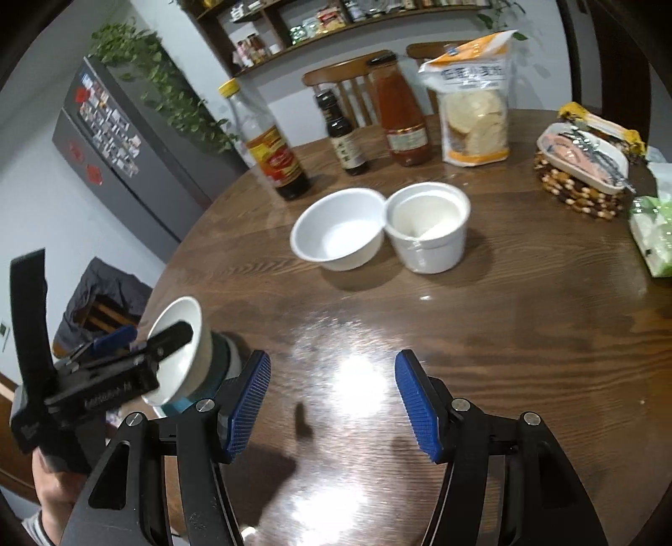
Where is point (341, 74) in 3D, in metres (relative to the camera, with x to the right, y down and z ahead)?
(0.035, -0.945, 0.862)

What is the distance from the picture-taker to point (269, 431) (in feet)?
0.745

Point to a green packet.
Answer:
[655, 231]

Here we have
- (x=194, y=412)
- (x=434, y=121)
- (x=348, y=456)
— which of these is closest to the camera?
(x=194, y=412)

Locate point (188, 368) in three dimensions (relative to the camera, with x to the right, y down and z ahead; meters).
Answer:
(-0.139, 0.077, 0.212)

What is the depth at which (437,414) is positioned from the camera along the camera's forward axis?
73mm

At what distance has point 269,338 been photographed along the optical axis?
11.57 inches

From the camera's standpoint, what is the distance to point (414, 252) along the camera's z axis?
0.742 feet

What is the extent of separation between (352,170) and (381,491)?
44.3 centimetres

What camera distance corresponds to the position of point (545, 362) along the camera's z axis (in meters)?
0.161

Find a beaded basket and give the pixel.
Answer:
(575,190)

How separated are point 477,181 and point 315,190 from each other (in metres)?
0.275

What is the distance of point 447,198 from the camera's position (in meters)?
0.235

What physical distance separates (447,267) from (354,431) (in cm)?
17.8

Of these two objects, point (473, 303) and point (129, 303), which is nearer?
point (473, 303)

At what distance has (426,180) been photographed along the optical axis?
1.128ft

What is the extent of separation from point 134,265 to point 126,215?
0.425 meters

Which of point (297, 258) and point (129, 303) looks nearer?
point (297, 258)

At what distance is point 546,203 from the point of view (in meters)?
0.238
